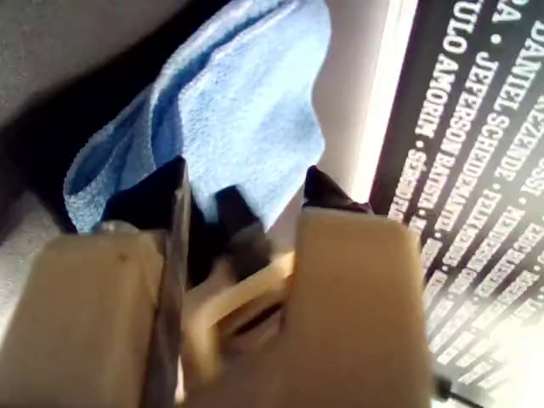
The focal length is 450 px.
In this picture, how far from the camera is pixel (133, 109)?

Maybe 14.3 centimeters.

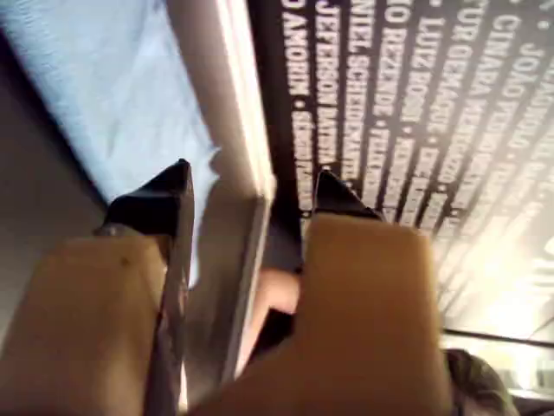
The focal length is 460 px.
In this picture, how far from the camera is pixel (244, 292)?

Maybe 73.8 centimeters.

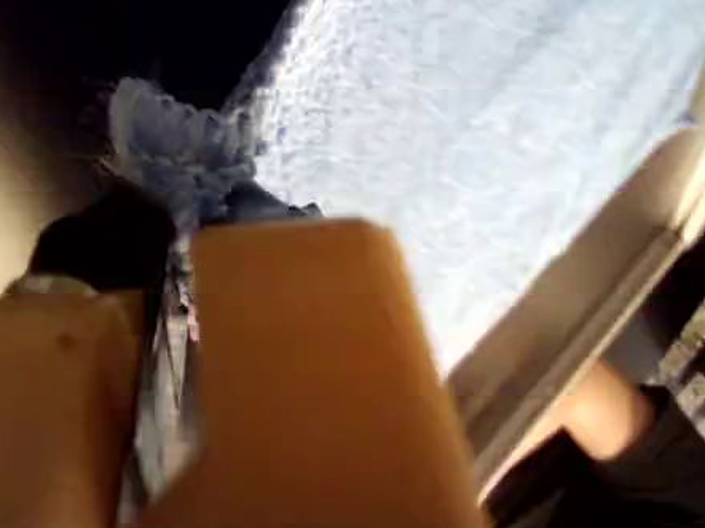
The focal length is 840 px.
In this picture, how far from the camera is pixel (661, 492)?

Maybe 100.2 centimeters.

